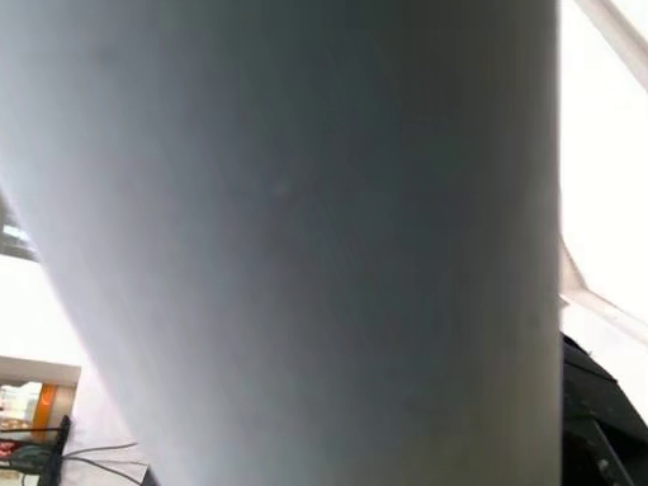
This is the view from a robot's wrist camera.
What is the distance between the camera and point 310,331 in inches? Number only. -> 2.1
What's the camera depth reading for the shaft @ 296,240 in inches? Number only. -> 1.9
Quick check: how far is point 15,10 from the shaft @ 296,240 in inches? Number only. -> 1.2
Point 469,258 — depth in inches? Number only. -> 2.1
